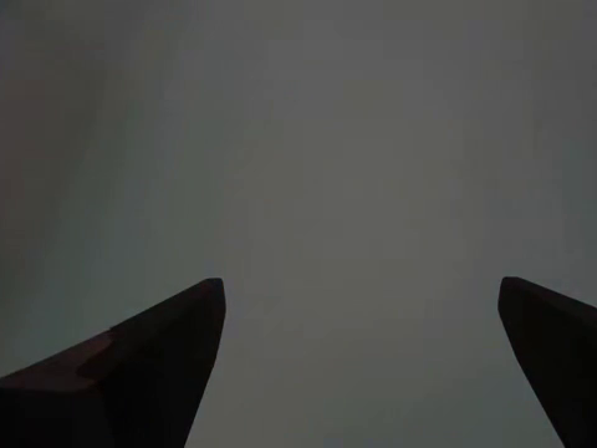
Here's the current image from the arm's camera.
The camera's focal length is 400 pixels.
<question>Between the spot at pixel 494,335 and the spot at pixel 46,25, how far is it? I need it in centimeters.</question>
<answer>Measured point to point, the spot at pixel 46,25 and the spot at pixel 494,335 are 45.7 cm apart.</answer>
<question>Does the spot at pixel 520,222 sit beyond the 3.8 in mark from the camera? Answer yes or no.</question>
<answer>Yes.</answer>
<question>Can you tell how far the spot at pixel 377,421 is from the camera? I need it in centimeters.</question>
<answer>From the lens, the spot at pixel 377,421 is about 20.5 cm away.</answer>
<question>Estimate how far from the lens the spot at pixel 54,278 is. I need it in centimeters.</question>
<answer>The spot at pixel 54,278 has a depth from the camera of 28.7 cm.</answer>
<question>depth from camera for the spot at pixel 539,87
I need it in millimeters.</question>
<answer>The camera sees the spot at pixel 539,87 at a depth of 252 mm.</answer>
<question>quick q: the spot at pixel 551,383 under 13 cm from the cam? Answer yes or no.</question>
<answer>Yes.</answer>
